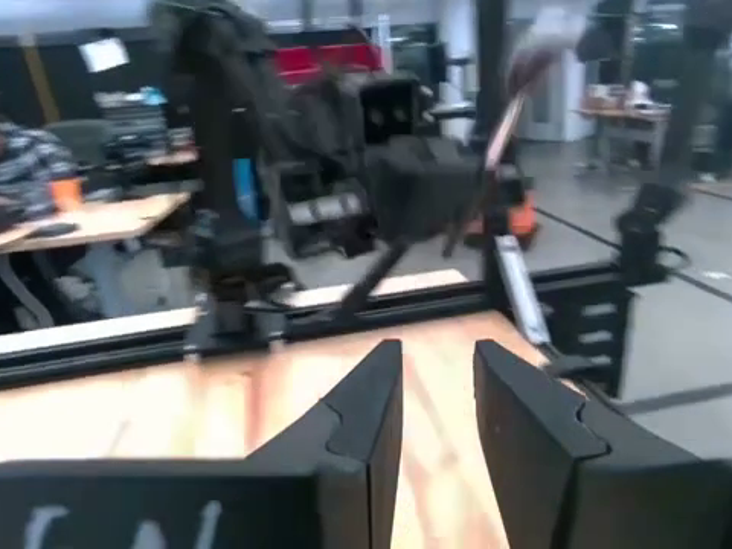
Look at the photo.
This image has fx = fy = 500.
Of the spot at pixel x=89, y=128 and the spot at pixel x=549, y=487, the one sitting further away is the spot at pixel x=89, y=128.
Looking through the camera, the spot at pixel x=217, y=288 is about 63 centimetres away.
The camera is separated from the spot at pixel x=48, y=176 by 209 centimetres.
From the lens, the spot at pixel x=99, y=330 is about 74 centimetres away.
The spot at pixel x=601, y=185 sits 461 centimetres from the camera.
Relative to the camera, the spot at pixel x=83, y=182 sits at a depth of 227 centimetres.
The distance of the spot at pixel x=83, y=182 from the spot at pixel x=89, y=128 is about 48 centimetres.
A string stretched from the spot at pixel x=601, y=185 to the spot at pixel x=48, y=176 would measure 439 centimetres.
